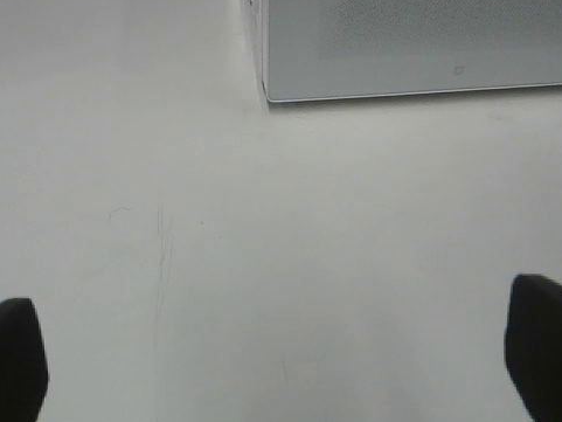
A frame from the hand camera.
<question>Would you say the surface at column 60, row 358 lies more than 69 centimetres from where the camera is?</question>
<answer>no</answer>
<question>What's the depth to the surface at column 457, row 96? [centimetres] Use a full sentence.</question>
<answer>The camera sees the surface at column 457, row 96 at a depth of 56.3 centimetres.</answer>
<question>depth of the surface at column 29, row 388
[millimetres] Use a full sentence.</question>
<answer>From the lens, the surface at column 29, row 388 is about 115 millimetres away.</answer>
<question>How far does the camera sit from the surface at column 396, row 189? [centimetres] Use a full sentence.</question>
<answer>Along the camera's viewing axis, the surface at column 396, row 189 is 48.6 centimetres out.</answer>
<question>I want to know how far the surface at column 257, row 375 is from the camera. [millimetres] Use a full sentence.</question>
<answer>The distance between the lens and the surface at column 257, row 375 is 383 millimetres.</answer>
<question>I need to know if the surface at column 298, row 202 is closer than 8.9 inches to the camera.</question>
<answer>no</answer>
